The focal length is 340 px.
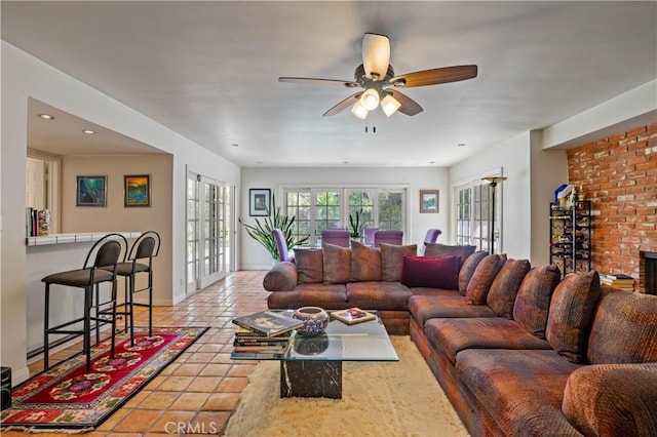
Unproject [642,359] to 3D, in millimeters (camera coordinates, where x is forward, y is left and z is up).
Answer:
(1428, -1299, -585)

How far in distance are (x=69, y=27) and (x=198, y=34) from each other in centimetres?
76

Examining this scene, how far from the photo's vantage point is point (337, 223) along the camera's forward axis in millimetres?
7934

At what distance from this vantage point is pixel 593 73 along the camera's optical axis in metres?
2.71

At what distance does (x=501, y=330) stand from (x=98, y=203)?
16.4 ft

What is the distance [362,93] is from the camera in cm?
234

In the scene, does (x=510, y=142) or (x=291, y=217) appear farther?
(x=291, y=217)

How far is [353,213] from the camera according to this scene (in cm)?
791

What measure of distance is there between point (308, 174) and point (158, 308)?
4.37 metres

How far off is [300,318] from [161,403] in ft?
3.32

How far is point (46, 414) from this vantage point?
2049 millimetres

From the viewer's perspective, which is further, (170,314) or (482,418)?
(170,314)

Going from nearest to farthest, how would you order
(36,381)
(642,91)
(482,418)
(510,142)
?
(482,418) → (36,381) → (642,91) → (510,142)

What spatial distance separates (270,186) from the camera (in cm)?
789

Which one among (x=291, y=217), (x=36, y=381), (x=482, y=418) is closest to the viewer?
(x=482, y=418)

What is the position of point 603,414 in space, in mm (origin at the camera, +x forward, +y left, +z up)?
(1047, -834, -597)

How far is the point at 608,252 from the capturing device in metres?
3.81

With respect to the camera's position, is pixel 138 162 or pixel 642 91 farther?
pixel 138 162

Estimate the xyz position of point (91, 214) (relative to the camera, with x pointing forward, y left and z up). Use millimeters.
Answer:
(4699, 3226, 49)

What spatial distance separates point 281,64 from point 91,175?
3.65m

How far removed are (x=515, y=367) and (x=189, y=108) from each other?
3.58 meters

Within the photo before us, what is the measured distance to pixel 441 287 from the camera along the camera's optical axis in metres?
3.51

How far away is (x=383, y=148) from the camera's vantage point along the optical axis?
5703 millimetres
